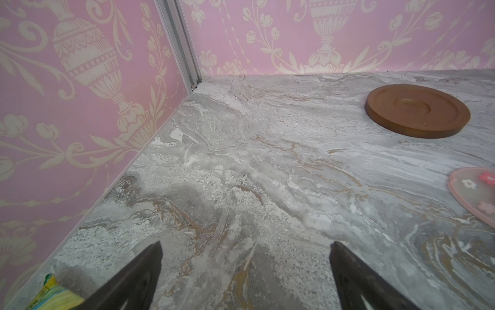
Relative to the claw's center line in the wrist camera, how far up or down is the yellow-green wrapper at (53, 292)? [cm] Down 6.2 centimetres
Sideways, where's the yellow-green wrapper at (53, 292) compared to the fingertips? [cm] Left 14.8 centimetres
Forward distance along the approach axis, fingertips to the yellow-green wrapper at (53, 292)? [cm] 1.2 centimetres
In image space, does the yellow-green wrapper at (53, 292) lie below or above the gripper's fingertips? Below
